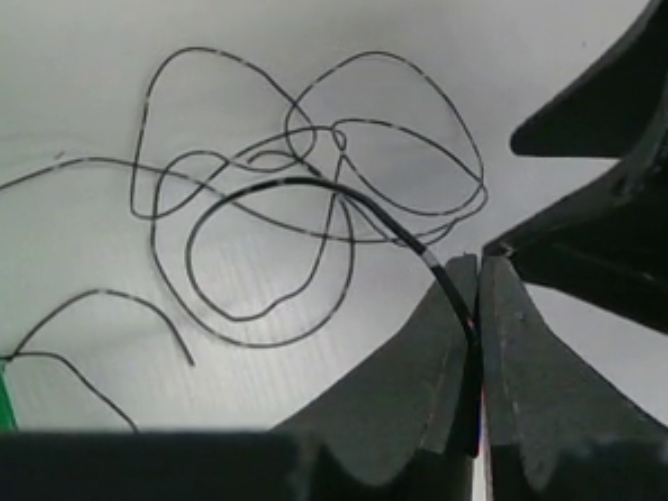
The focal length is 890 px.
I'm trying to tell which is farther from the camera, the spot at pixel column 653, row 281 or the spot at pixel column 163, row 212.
the spot at pixel column 163, row 212

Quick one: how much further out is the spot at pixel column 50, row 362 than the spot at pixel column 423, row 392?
31.3 cm

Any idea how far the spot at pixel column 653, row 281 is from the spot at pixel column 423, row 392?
22.0 cm

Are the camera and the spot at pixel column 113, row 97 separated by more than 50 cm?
no

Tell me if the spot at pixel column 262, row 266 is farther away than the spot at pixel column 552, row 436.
yes

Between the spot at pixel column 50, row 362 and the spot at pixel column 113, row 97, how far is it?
11.9 cm

